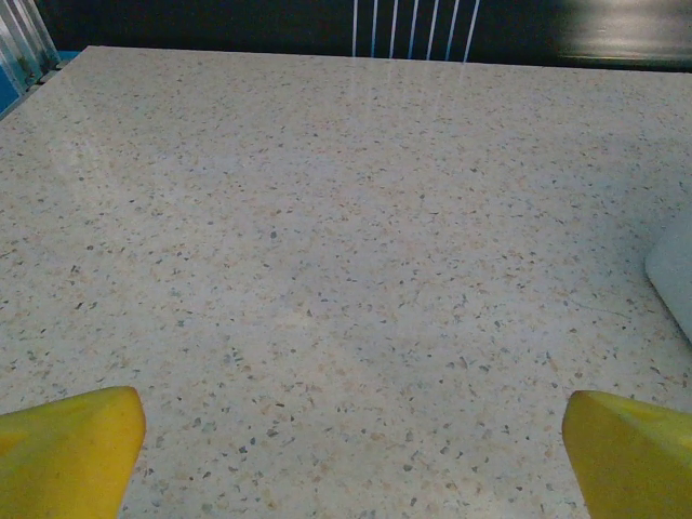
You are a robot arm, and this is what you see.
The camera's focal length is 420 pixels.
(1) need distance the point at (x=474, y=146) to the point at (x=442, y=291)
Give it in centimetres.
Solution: It's about 14.0 centimetres.
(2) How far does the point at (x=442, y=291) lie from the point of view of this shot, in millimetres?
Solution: Roughly 212 millimetres.
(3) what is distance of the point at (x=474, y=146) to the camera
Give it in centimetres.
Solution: Somewhere near 30.2 centimetres.
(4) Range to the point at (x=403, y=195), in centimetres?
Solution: Its depth is about 26.2 centimetres.
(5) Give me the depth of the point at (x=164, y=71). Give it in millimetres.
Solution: I'd estimate 374 millimetres.
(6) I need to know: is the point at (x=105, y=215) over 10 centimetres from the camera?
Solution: yes
